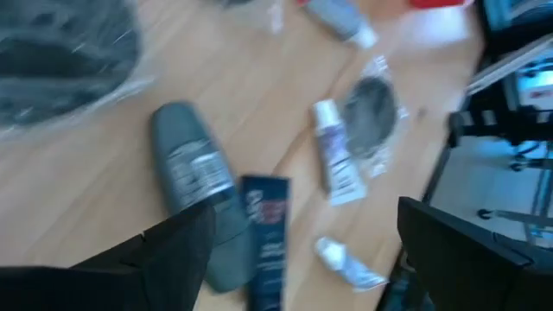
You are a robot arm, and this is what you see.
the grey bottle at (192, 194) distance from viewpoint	15.4 cm.
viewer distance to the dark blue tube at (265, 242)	20.5 cm.
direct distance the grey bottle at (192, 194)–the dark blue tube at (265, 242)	7.6 cm.
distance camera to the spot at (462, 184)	284.8 cm.
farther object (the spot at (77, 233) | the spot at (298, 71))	The spot at (298, 71).
